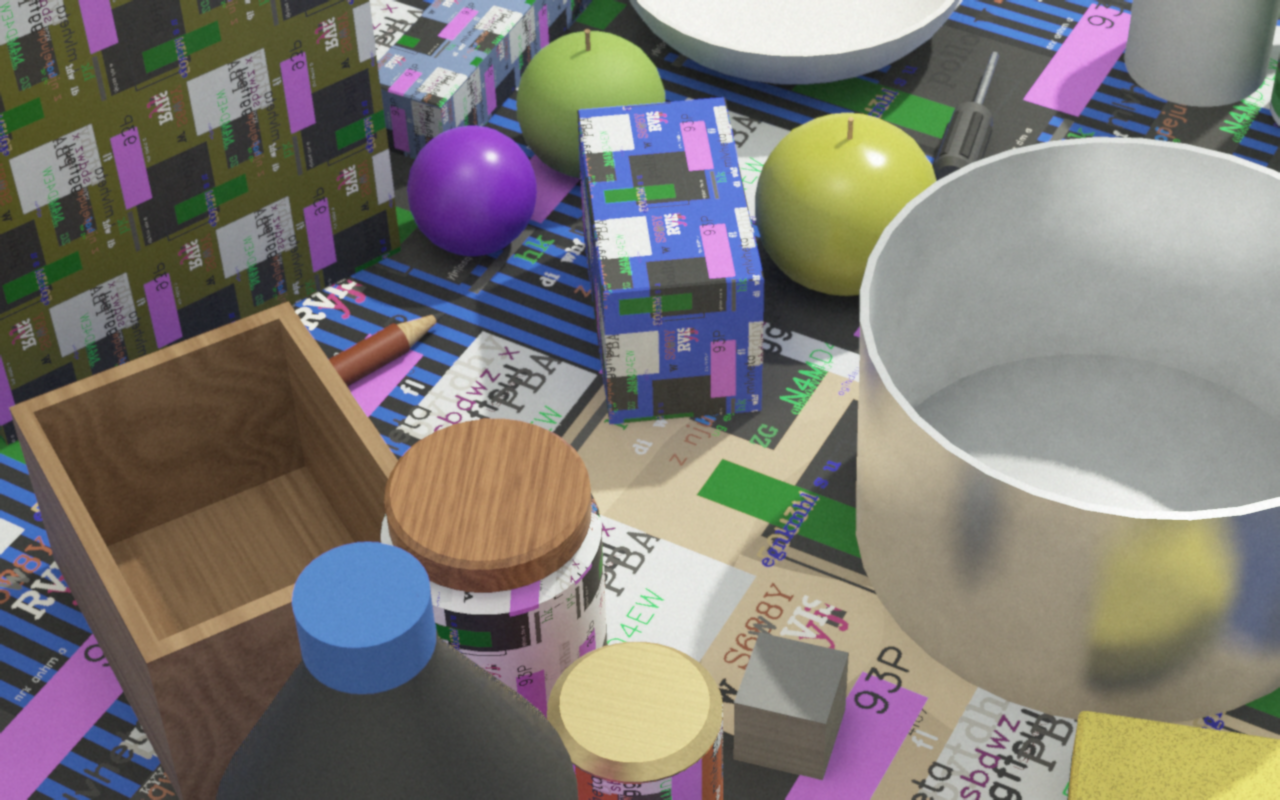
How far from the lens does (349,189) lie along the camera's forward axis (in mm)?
1028

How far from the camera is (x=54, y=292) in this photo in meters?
0.959

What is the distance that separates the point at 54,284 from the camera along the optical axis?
3.139 ft

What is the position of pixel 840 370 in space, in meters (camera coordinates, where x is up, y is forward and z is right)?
(0.012, 1.010, 0.084)

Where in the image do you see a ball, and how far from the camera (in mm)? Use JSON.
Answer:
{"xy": [472, 190], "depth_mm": 1027}

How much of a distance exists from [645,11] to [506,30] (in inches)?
2.58

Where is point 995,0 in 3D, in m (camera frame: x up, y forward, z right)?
(0.198, 1.194, 0.177)

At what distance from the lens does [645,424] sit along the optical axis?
99.0 centimetres

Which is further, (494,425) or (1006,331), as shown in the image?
(1006,331)

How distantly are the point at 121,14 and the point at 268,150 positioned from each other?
0.104 meters

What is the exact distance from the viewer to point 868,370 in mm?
857

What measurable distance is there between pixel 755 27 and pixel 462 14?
0.482 feet

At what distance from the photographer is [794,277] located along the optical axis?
1025mm

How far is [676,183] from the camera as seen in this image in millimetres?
983

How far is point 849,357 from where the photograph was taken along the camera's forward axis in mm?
1015

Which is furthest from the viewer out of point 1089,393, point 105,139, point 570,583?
point 1089,393

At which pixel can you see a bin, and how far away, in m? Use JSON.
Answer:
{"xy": [203, 520], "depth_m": 0.954}

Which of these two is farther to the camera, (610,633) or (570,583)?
(610,633)

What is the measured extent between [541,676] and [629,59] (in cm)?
37.8
